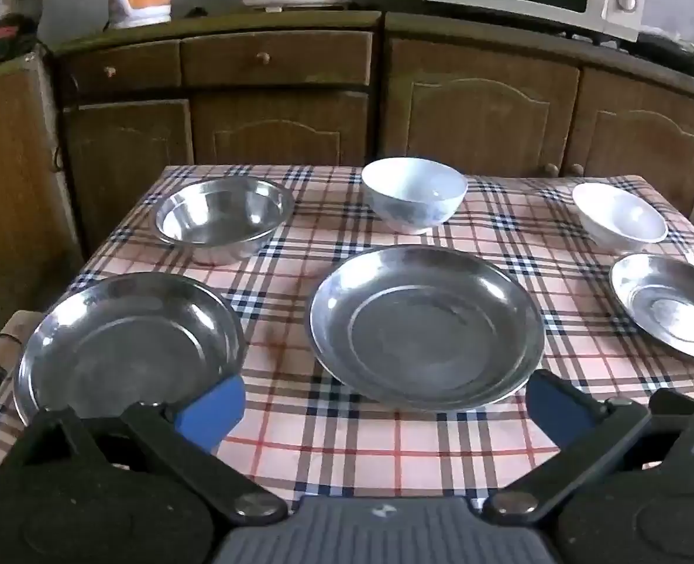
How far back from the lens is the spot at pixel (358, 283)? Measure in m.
About 0.435 m.
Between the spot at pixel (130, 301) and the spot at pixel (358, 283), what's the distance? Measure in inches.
That's roughly 9.0 in.
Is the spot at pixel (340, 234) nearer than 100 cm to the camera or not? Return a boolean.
true
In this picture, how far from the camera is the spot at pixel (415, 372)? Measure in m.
Its depth is about 0.357 m.
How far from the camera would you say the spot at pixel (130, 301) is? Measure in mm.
Estimated at 394 mm.
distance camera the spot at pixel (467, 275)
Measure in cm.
43.6 cm or so.
